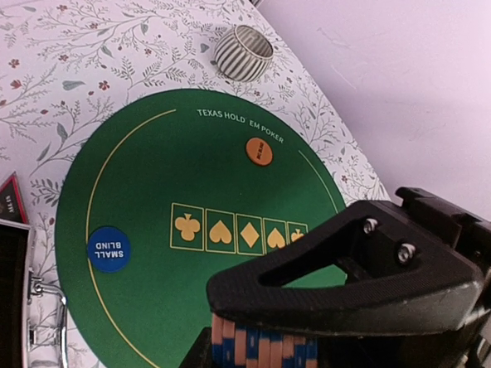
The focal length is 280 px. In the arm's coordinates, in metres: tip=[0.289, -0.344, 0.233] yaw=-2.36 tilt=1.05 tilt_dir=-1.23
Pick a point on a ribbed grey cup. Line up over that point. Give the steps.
Ribbed grey cup: pixel (244, 53)
Spot straight below the gripper: (264, 338)
Error right in the image ≈ 0.071 m (measured in the arm's xy plane; from this camera angle, the point appears left of the landing spot)
Error up in the image ≈ 0.395 m
Image right, in the arm's axes = (cos(yaw), sin(yaw)) = (cos(-2.36), sin(-2.36)) = (-0.710, -0.704)
Image up, in the arm's axes = (-sin(yaw), cos(yaw)) = (0.704, -0.710)
Move = error right × image right + error up × image up = 0.071 × (-0.710, -0.704) + 0.395 × (0.704, -0.710) = (0.228, -0.330) m
Goal = tip + move = (0.289, -0.344) + (0.228, -0.330) = (0.517, -0.674) m
Length of the move = √(0.228² + (-0.330)²) = 0.401 m
Lined up before the move (within 0.02 m)? 0.401 ≥ 0.02, so no
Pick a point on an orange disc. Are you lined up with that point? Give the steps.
Orange disc: pixel (259, 151)
Spot straight below the gripper: (264, 338)
Error right in the image ≈ 0.147 m
Error up in the image ≈ 0.266 m
Image right, in the arm's axes = (cos(yaw), sin(yaw)) = (cos(-2.36), sin(-2.36)) = (-0.710, -0.704)
Image up, in the arm's axes = (-sin(yaw), cos(yaw)) = (0.704, -0.710)
Move = error right × image right + error up × image up = 0.147 × (-0.710, -0.704) + 0.266 × (0.704, -0.710) = (0.083, -0.292) m
Goal = tip + move = (0.289, -0.344) + (0.083, -0.292) = (0.372, -0.636) m
Length of the move = √(0.083² + (-0.292)²) = 0.304 m
Lined up (within 0.02 m)? 0.304 ≥ 0.02, so no
